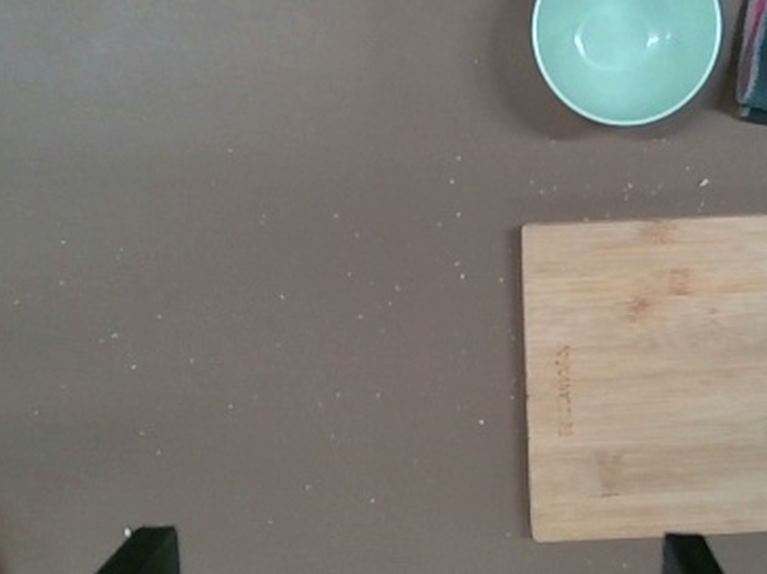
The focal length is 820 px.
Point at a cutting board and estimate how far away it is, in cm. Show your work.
Location: (685, 340)
Edges: (750, 217), (762, 529)
Size in the image = √((762 - 750)² + (529 - 217)²) = 312 px
Actual size ≈ 23.4 cm
Depth = focal length · actual size / size in the image = 820 · 23.4 / 312 = 61.5 cm
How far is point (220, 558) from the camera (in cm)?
62.2
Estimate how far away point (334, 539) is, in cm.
62.1
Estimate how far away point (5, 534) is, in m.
0.618
